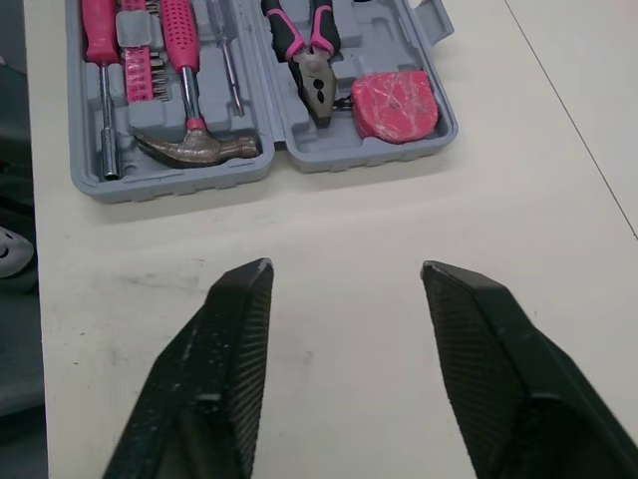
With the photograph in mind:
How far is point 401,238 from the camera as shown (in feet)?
0.841

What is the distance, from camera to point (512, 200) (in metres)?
0.276

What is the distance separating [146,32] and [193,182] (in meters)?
0.120

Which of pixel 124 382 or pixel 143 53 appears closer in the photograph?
pixel 124 382

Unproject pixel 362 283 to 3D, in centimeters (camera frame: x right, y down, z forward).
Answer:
(2.6, 2.6, 24.3)

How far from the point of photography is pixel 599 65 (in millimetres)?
332

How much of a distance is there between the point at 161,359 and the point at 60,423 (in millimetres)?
194

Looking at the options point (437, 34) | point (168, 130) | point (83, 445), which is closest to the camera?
point (83, 445)

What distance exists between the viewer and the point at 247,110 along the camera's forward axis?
25.9 centimetres

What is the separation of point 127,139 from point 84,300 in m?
0.104

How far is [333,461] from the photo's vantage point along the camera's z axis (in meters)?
0.210

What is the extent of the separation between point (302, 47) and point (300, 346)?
206mm

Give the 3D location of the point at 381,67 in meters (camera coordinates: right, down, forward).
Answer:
(0.044, -0.126, 0.277)

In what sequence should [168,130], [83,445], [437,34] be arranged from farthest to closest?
[437,34] → [168,130] → [83,445]

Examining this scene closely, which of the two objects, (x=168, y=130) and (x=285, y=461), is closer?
(x=285, y=461)

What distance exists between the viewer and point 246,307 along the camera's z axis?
2.77 inches

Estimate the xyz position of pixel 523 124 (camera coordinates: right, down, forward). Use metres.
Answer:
(0.159, -0.092, 0.301)

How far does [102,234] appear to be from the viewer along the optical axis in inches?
9.30

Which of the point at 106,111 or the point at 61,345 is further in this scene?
the point at 106,111

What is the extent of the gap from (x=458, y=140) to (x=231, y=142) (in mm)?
164

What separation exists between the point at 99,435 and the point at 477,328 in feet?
0.702

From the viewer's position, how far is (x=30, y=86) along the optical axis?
0.265 meters

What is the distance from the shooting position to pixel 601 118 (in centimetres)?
31.3
